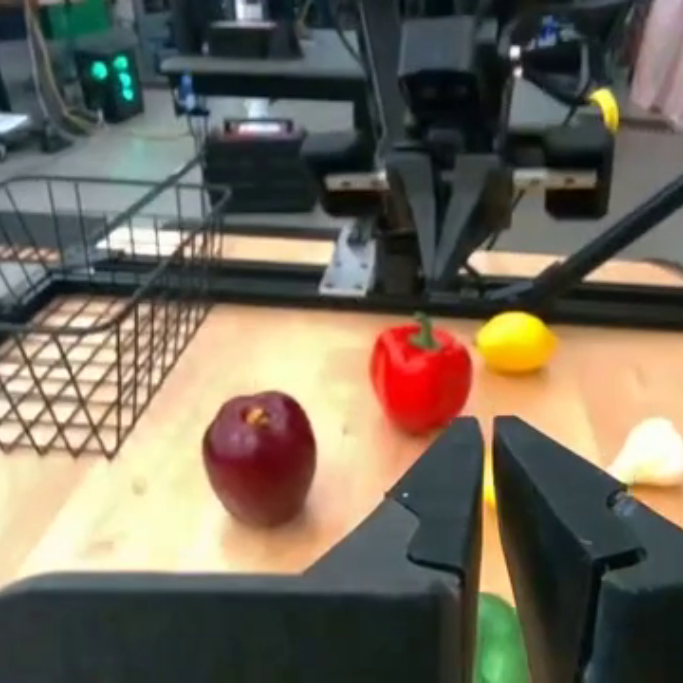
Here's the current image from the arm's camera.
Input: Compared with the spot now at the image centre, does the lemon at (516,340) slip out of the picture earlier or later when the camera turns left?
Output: earlier
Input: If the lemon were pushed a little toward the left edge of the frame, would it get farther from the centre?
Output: no
